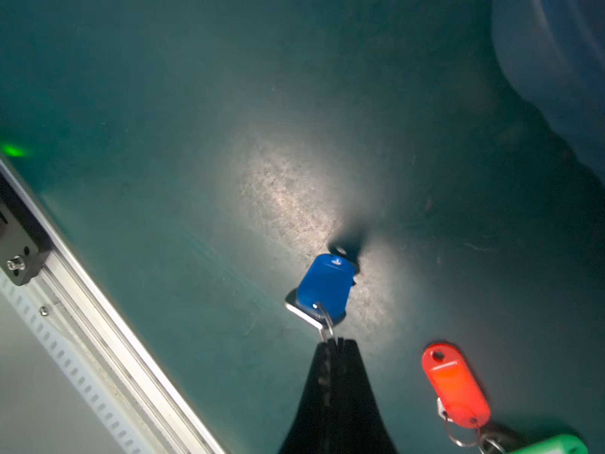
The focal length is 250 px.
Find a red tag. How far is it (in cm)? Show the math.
Location: (455, 385)
Endpoints: (433, 344), (477, 427)
Size in pixels = sqrt((477 - 433)^2 + (427 - 344)^2) = 94 px
True size: about 5.2 cm
Depth = focal length * true size / size in pixels = 250 * 5.2 / 94 = 13.8 cm
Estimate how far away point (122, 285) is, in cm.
20.9
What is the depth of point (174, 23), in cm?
14.2
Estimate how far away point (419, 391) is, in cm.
15.1
